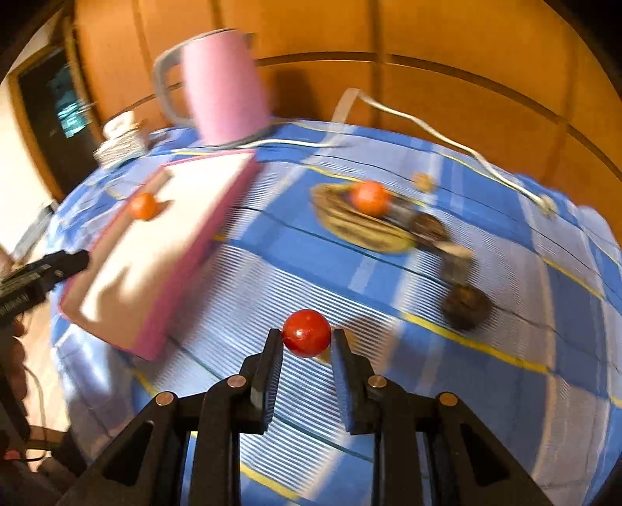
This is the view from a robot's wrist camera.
1. What's the camera depth reading for the pink electric kettle, in cm?
30.6 cm
2. In the real world, how wide is the small red tomato at pixel (x=305, y=332), in cm?
2.4 cm
3. how far apart the small red tomato at pixel (x=305, y=332) and the pink electric kettle at pixel (x=225, y=95)
(in cm)
40.1 cm
4. Depth to the small red tomato at pixel (x=305, y=332), please. (in cm)
11.3 cm
